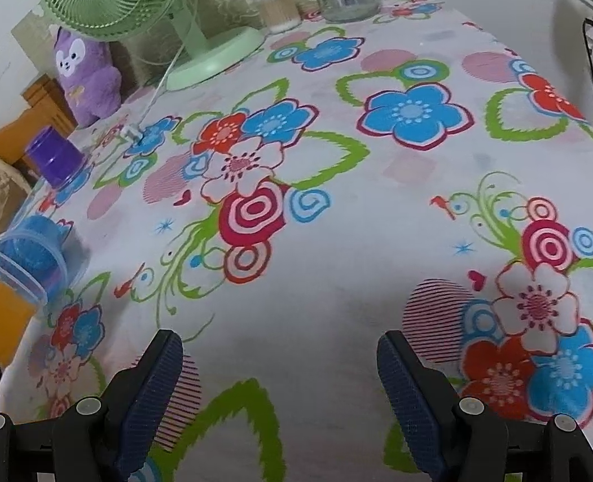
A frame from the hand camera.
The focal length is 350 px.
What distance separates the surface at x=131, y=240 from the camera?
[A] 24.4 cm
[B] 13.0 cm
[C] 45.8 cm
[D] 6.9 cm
A

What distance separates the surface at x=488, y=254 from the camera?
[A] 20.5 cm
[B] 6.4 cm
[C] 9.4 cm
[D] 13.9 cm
D

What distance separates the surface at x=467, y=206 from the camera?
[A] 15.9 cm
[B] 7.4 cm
A

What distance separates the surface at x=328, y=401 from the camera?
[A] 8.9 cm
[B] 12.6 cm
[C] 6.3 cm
B

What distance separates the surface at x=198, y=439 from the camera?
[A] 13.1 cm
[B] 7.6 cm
A

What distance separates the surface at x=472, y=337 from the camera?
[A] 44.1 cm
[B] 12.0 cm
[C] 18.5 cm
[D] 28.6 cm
B

